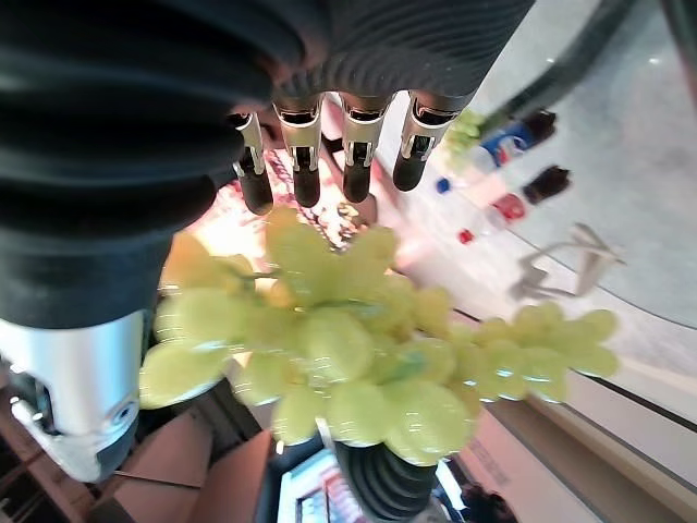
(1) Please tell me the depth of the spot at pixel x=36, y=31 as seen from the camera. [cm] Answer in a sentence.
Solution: Along the camera's viewing axis, the spot at pixel x=36, y=31 is 3.9 cm out.
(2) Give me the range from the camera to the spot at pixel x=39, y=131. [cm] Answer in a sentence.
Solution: In camera coordinates, the spot at pixel x=39, y=131 has a depth of 4.5 cm.
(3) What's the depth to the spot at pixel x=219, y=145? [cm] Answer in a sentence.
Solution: The z-distance from the camera to the spot at pixel x=219, y=145 is 6.5 cm.
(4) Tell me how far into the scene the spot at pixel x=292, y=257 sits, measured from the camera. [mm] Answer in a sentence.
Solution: The camera is separated from the spot at pixel x=292, y=257 by 90 mm.
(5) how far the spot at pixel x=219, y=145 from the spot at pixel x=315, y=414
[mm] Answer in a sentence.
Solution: Going straight from the spot at pixel x=219, y=145 to the spot at pixel x=315, y=414 covers 95 mm.
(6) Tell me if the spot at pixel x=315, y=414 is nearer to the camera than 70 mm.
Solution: No
